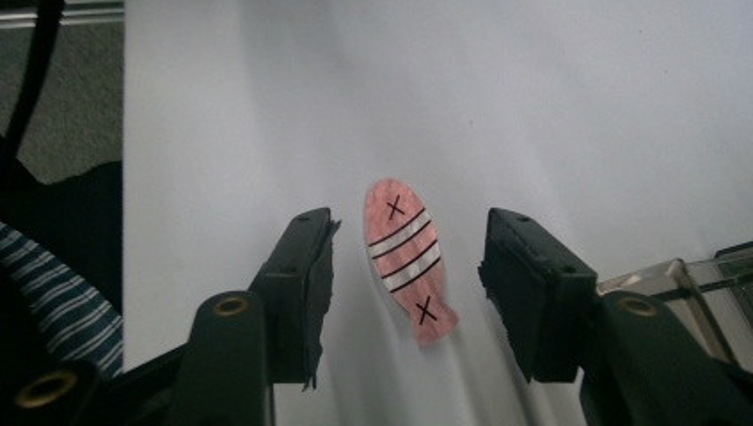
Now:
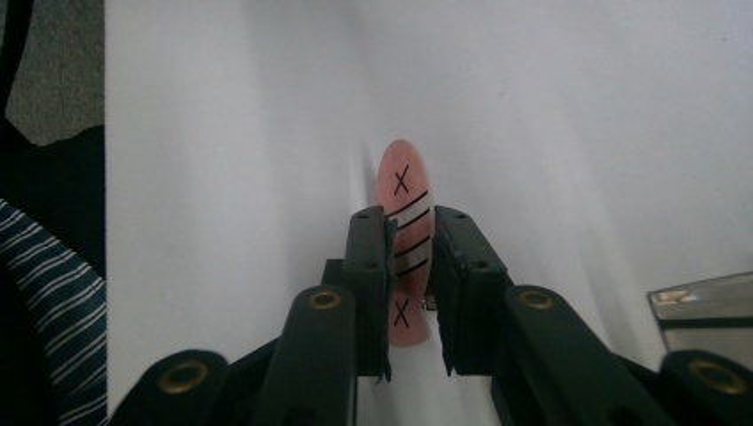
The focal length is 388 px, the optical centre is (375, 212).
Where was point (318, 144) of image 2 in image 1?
[310, 170]
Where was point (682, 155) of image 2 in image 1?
[635, 172]
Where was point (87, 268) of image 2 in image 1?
[95, 293]
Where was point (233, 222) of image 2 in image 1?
[234, 239]
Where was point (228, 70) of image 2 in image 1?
[230, 107]
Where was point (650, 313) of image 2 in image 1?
hidden
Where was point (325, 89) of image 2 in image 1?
[315, 122]
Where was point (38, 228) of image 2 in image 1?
[49, 256]
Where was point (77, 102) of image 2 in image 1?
[80, 143]
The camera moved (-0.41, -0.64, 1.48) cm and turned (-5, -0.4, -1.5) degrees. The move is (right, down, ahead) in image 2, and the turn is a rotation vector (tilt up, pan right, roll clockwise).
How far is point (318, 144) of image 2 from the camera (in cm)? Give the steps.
In image 1: (310, 170)
Lens distortion: small
With the camera's turn undone = (310, 170) rotated by (5, 0.4, 1.5) degrees = (314, 134)
Disparity in y = 134 - 144 = -10 px
Pixels from centre = 134 - 212 = -78 px
Depth = (focal length * move down - pixels from centre * move ahead) / disparity = (388 * (-0.64) - (-78) * 1.48) / (-10) = (-248.32 - (-115.44)) / (-10) = -132.88 / (-10) = 13.3 cm
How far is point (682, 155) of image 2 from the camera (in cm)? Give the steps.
In image 1: (635, 172)
Lens distortion: small
With the camera's turn undone = (635, 172) rotated by (5, 0.4, 1.5) degrees = (644, 144)
Disparity in x = 644 - 682 = -38 px
Pixels from centre = 644 - 375 = 269 px
Depth = (focal length * move right - pixels from centre * move ahead) / disparity = (388 * (-0.41) - 269 * 1.48) / (-38) = (-159.08 - 398.12) / (-38) = -557.2 / (-38) = 14.7 cm
